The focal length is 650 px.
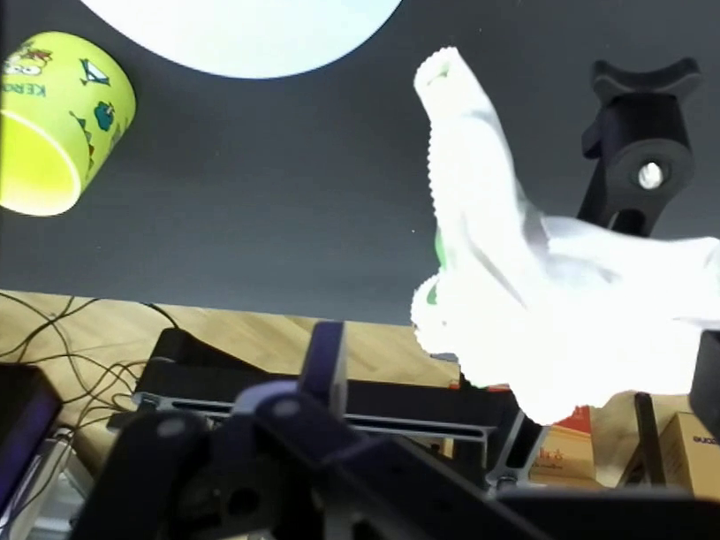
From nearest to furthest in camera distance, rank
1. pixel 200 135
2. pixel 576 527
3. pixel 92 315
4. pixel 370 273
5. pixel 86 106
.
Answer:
pixel 576 527 → pixel 86 106 → pixel 200 135 → pixel 370 273 → pixel 92 315

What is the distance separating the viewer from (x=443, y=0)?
0.40 m

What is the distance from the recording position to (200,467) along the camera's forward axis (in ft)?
0.35

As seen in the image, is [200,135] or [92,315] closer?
[200,135]

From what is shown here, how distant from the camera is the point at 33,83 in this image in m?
0.42

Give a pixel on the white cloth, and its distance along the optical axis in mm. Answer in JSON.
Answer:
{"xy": [566, 323], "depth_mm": 195}

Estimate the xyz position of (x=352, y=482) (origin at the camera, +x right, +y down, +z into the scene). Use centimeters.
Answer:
(-0.1, 2.9, 8.8)

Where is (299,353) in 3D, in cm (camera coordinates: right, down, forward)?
(-18.9, 26.1, 204.9)

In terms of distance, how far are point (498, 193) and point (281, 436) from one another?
12.4cm

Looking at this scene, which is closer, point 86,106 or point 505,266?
point 505,266

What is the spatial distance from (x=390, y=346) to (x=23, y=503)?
4.947 ft

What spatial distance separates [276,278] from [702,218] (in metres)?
0.37

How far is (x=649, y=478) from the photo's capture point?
1.82 metres

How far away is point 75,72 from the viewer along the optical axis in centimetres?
44.3

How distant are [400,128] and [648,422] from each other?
66.19 inches

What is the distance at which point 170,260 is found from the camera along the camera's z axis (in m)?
0.62

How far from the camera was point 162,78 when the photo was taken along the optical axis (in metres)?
0.48

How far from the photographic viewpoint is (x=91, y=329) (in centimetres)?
227.4
